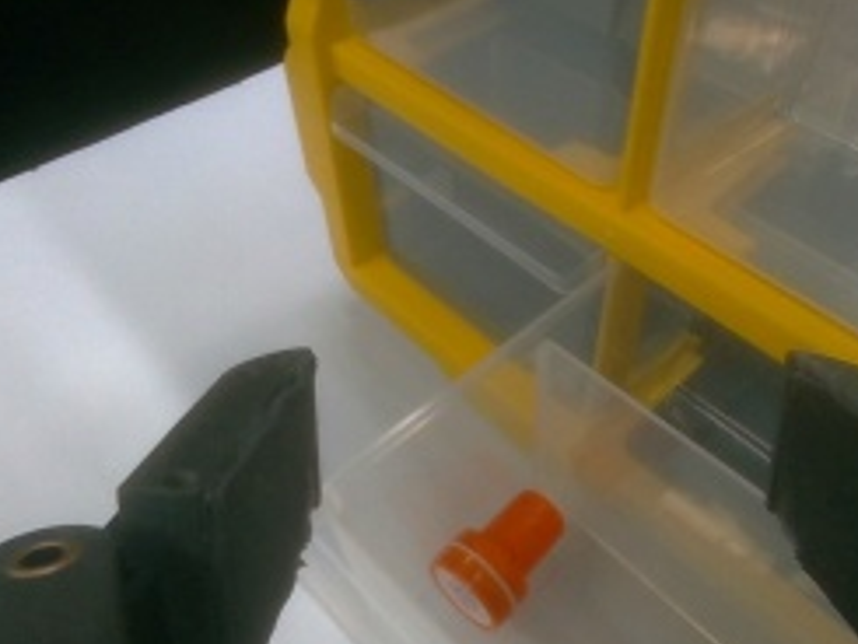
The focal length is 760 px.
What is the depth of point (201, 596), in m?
0.064
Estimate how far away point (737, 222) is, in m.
0.174
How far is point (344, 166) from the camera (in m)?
0.282
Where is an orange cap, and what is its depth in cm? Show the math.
Position in the image: (495, 558)
Edges: (459, 606), (541, 497)
Size in pixels = sqrt((541 - 459)^2 + (606 - 497)^2) = 136 px
Real size: about 3.8 cm
Depth = focal length * real size / size in pixels = 760 * 3.8 / 136 = 21.2 cm
